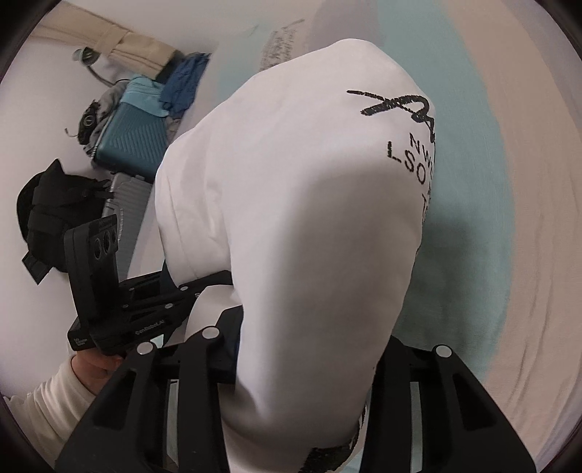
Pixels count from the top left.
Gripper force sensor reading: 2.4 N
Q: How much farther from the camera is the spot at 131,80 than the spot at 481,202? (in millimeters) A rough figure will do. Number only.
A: 409
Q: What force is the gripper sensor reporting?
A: The gripper sensor is reporting a force of 2.4 N.
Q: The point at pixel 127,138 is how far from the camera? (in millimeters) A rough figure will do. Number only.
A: 607
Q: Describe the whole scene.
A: A large pale, crumpled item with some dark markings fills the middle of the view, with black gripper parts around it and part of a person's hand at the left. Behind it is a surface with broad teal and beige bands. Several dark and bluish objects sit in the upper left.
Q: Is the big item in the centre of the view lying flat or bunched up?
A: Bunched up
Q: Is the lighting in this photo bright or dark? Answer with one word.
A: Bright
